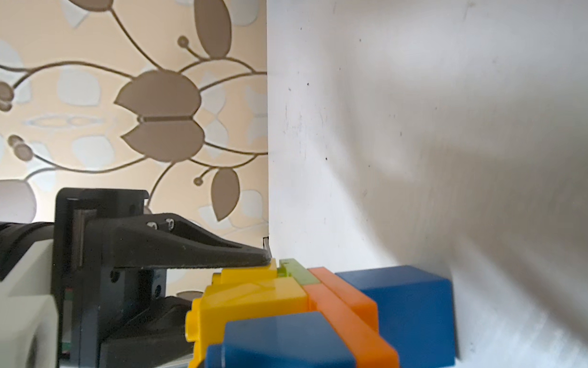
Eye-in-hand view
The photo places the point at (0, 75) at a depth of 19.5 inches.
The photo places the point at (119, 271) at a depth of 6.7 inches.
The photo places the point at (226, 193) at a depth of 25.8 inches.
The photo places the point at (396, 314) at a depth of 4.7 inches.
